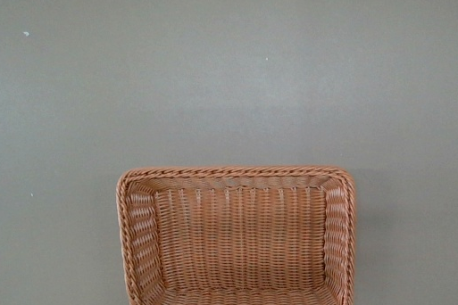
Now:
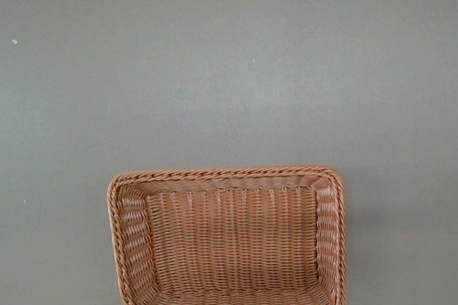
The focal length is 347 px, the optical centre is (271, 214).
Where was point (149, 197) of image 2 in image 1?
[158, 194]
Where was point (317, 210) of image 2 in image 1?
[326, 210]
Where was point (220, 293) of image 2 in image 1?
[226, 292]
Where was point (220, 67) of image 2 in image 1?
[233, 64]
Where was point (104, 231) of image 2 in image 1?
[112, 227]
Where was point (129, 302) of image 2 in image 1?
[135, 299]
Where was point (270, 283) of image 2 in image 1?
[277, 282]
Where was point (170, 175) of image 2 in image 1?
[180, 172]
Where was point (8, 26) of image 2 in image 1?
[20, 18]
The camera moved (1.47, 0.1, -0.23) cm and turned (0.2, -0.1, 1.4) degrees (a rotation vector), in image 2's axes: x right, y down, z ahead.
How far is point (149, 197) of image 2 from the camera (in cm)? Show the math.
Match in image 1: (158, 194)
Lens distortion: small
With the camera's turn undone = (158, 194) rotated by (-0.2, 0.1, -1.4) degrees = (158, 198)
Parallax in x = 158 - 149 = 9 px, too small to triangulate
Depth by eye ≈ 54.6 cm
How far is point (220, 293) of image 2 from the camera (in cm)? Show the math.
Match in image 1: (226, 292)
Lens distortion: small
With the camera's turn undone = (226, 292) rotated by (-0.2, 0.1, -1.4) degrees = (229, 294)
Parallax in x = 229 - 220 = 9 px, too small to triangulate
Depth by eye ≈ 57.5 cm
